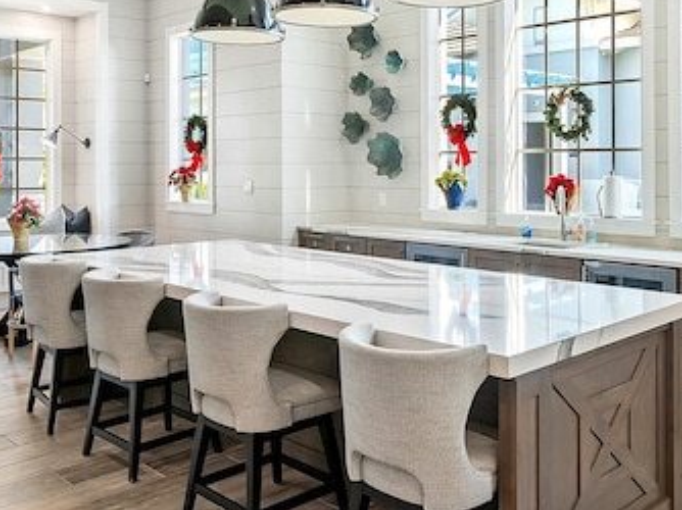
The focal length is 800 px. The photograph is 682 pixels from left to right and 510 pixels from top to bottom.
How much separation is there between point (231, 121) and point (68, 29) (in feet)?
8.39

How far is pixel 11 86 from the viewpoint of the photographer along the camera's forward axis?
7953 millimetres

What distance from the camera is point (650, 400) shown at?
2.78 metres

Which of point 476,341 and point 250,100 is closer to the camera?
point 476,341

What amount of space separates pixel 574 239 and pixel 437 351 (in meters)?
3.43

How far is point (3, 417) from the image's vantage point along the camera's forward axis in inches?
166

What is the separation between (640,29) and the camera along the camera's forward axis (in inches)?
201

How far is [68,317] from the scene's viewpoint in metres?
3.80

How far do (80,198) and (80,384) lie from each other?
14.7 feet

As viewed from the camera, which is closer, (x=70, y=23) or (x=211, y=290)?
(x=211, y=290)

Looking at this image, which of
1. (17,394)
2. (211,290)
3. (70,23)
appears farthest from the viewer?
(70,23)

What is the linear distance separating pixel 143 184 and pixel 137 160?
0.27 metres

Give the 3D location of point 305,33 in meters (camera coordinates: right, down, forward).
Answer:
(-0.30, -1.85, 6.64)

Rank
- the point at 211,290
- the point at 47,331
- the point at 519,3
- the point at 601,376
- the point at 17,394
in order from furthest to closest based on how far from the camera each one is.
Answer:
the point at 519,3
the point at 17,394
the point at 47,331
the point at 211,290
the point at 601,376

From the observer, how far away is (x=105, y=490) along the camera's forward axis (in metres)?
3.27

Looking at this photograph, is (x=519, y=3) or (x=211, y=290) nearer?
(x=211, y=290)

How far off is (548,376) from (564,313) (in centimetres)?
43

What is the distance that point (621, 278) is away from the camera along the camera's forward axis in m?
4.52

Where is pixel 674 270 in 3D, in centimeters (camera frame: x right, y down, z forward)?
(178, 8, 430)

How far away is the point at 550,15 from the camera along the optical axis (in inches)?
223

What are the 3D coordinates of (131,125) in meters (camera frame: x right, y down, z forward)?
(-2.20, -1.37, 8.39)

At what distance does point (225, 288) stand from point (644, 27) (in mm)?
3383

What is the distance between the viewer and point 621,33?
17.3ft
